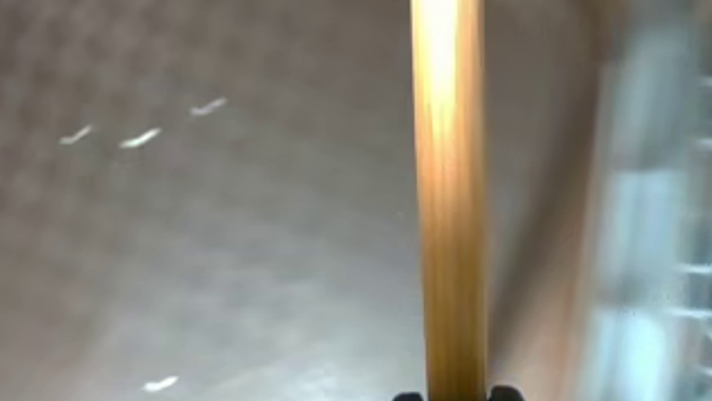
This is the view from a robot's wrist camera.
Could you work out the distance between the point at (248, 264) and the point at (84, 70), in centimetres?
Approx. 10.1 cm.
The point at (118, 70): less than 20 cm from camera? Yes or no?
No.
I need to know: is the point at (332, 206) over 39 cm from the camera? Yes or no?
No.
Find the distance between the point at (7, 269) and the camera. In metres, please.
Approx. 0.317 m.
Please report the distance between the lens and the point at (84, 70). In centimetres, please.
Approx. 30.6 cm.
